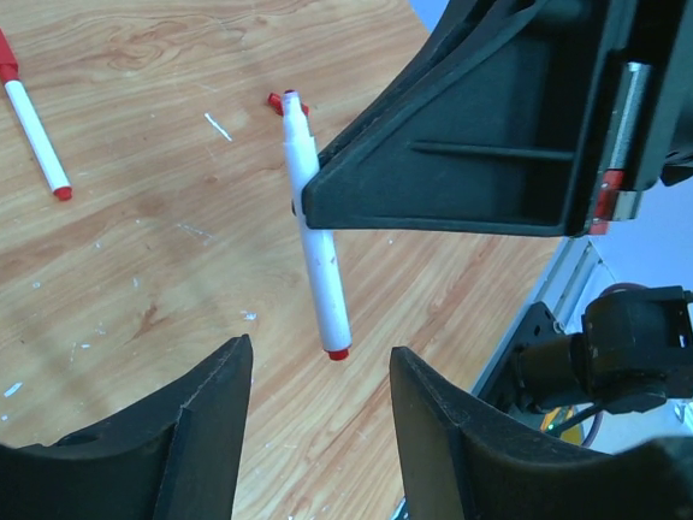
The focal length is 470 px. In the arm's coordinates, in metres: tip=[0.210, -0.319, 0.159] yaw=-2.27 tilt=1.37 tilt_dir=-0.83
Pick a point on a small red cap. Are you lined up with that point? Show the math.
Small red cap: pixel (64, 193)
Spot straight below the gripper: (319, 351)
Gap right in the image ≈ -0.085 m
Gap up in the image ≈ 0.113 m
Image right, in the arm's axes = (cos(yaw), sin(yaw)) = (cos(-2.27), sin(-2.27)) = (-0.644, -0.765)
Image up, in the arm's axes = (-sin(yaw), cos(yaw)) = (0.765, -0.644)
Move = gap right · image right + gap up · image up = -0.085 · (-0.644, -0.765) + 0.113 · (0.765, -0.644) = (0.141, -0.008) m
Goal = tip + move = (0.210, -0.319) + (0.141, -0.008) = (0.351, -0.327) m
Length of the move = √(0.141² + (-0.008)²) = 0.141 m
Lined up (within 0.02 m)? 0.141 ≥ 0.02, so no
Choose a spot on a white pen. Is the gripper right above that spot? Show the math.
White pen: pixel (302, 157)
Spot straight below the gripper: (319, 351)
Gap right in the image ≈ -0.029 m
Gap up in the image ≈ 0.039 m
Image right, in the arm's axes = (cos(yaw), sin(yaw)) = (cos(-2.27), sin(-2.27)) = (-0.644, -0.765)
Image up, in the arm's axes = (-sin(yaw), cos(yaw)) = (0.765, -0.644)
Move = gap right · image right + gap up · image up = -0.029 · (-0.644, -0.765) + 0.039 · (0.765, -0.644) = (0.049, -0.003) m
Goal = tip + move = (0.210, -0.319) + (0.049, -0.003) = (0.259, -0.322) m
Length of the move = √(0.049² + (-0.003)²) = 0.049 m
Lined up (within 0.02 m)? 0.049 ≥ 0.02, so no
